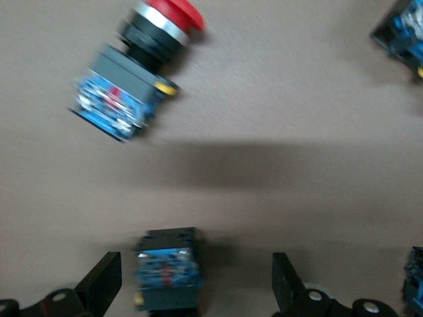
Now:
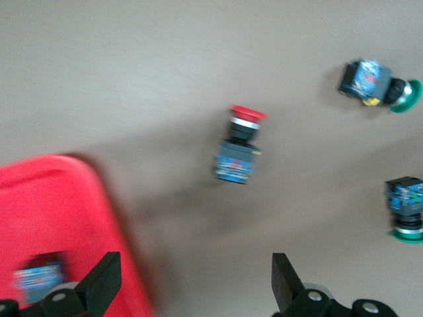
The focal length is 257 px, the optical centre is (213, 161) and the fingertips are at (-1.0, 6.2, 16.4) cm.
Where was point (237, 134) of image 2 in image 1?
[138, 41]
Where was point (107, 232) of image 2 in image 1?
out of view
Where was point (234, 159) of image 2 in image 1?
[114, 85]
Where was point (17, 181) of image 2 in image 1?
out of view
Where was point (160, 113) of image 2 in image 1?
out of view
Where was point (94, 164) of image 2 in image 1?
out of view
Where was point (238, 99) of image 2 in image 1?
out of view
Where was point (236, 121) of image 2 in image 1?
[143, 12]
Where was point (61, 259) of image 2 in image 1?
out of view
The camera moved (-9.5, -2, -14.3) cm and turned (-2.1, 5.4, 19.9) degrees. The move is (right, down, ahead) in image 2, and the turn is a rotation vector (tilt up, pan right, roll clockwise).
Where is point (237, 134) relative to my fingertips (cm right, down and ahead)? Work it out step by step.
In image 1: (138, 41)
Lens distortion: small
Corrected for the turn = (138, 41) rotated by (2.1, -5.4, -19.9) degrees = (69, 63)
Disparity in x = 69 - 237 = -168 px
Pixels from centre = 69 - 213 = -144 px
Depth = (focal length * move right - pixels from centre * move ahead) / disparity = (257 * (-9.5) - (-144) * (-14.3)) / (-168) = (-2441.5 - 2059.2) / (-168) = -4500.7 / (-168) = 26.8 cm
Right of the camera = (x - centre x) * depth / focal length = (237 - 213) * 26.8 / 257 = 2.5 cm
Down from the camera = (y - centre y) * depth / focal length = (134 - 161) * 26.8 / 257 = -2.8 cm
From the fingertips = (right, down, depth) - fingertips = (2.5, -2.8, 26.8) - (-1.0, 6.2, 16.4) = (3.5, -9.0, 10.4) cm
Between the fingers? no
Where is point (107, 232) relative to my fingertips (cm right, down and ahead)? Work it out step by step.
In image 1: out of view, so can't triangulate
Estimated depth ~ 26.3 cm
Right of the camera ~ -11.0 cm
Down from the camera ~ 7.3 cm
From the fingertips = (right, down, depth) - fingertips = (-11.0, 7.3, 26.3) - (-1.0, 6.2, 16.4) = (-10.0, 1.1, 9.9) cm
Between the fingers? no
